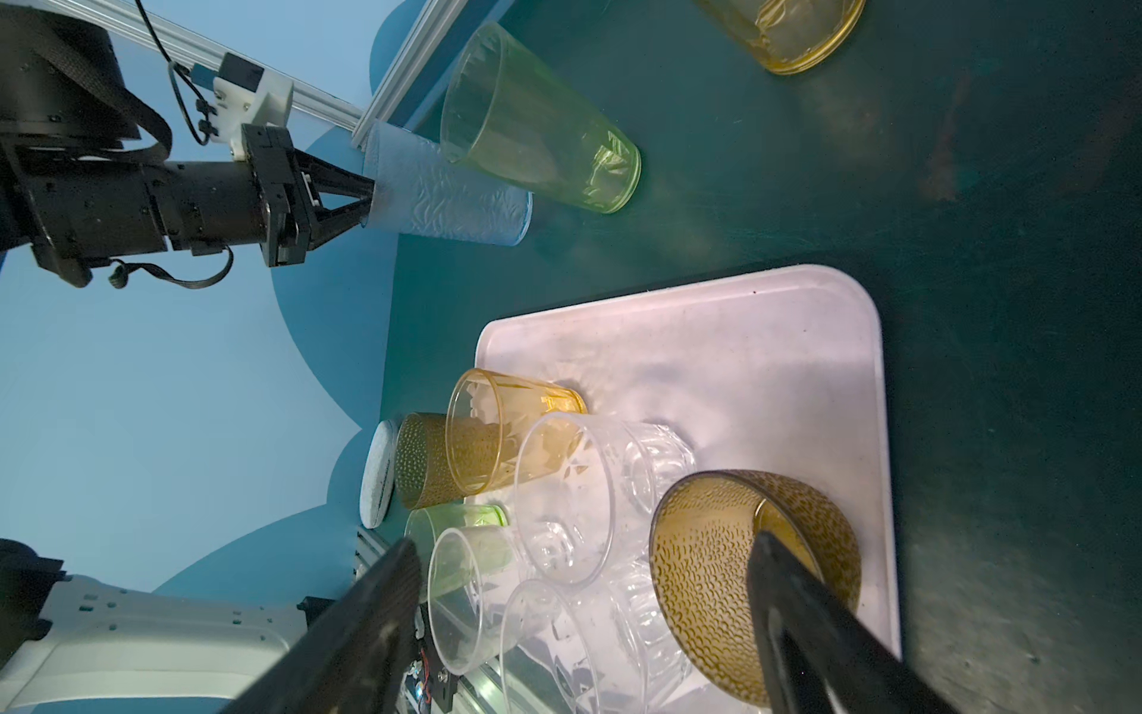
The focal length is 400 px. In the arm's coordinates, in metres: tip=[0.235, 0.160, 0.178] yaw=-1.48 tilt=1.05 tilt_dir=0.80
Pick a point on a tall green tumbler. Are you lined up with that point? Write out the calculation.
Tall green tumbler: at (521, 127)
Spot straight below the gripper: (817, 492)
Offset right in the image ≈ -0.100 m
Offset up in the image ≈ 0.198 m
Image right, in the arm's axes = (cos(yaw), sin(yaw)) = (cos(-1.48), sin(-1.48)) = (0.091, -0.996)
Image up, in the arm's axes = (-sin(yaw), cos(yaw)) = (0.996, 0.091)
Move = offset right * image right + offset up * image up = -0.100 * (0.091, -0.996) + 0.198 * (0.996, 0.091) = (0.188, 0.118) m
Target = tip + move = (0.235, 0.160) + (0.188, 0.118) = (0.423, 0.278) m
Distance to move = sqrt(0.188^2 + 0.118^2) = 0.222 m
Lined up (within 0.02 m)? 0.222 >= 0.02, so no
